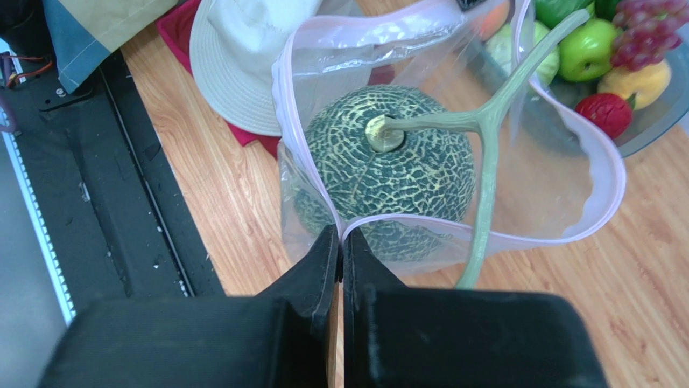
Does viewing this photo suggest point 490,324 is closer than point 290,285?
Yes

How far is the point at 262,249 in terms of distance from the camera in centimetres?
43.5

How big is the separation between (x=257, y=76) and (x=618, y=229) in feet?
1.722

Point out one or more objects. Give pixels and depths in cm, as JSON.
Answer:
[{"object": "red fruit", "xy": [602, 112], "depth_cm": 45.5}, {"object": "green apple", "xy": [590, 48], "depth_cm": 45.4}, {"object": "netted green melon", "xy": [388, 162], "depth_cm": 16.4}]

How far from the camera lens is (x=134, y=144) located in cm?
45.9

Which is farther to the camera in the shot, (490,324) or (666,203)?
(666,203)

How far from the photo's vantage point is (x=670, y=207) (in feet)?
1.627

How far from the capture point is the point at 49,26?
41.2 centimetres

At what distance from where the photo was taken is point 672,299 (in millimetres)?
463

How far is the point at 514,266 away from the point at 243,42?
16.86 inches

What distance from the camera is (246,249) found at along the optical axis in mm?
433

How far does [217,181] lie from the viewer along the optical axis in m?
0.450

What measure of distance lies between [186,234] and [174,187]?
2.49 inches

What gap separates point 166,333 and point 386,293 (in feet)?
0.070

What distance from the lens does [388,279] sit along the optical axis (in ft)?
0.289

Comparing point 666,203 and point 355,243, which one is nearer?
point 355,243

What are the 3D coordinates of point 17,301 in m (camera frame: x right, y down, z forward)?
(-0.368, 0.124, 0.392)

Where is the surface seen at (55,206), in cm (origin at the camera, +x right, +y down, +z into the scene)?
(-35.0, 1.6, 42.2)
